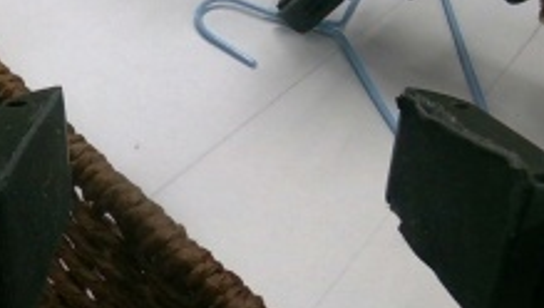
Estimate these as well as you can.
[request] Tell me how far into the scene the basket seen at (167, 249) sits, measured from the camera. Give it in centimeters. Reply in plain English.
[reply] The range from the camera to the basket seen at (167, 249) is 11.3 cm.
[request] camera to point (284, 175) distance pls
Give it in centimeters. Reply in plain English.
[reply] The distance between the lens and point (284, 175) is 29.2 cm.
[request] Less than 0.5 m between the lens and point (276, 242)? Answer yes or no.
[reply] Yes
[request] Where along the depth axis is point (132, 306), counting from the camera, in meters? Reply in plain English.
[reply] From where the picture was taken, point (132, 306) is about 0.133 m away.
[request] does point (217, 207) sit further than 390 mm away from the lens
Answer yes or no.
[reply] No
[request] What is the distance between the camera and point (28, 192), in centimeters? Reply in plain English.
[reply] In camera coordinates, point (28, 192) has a depth of 8.4 cm.
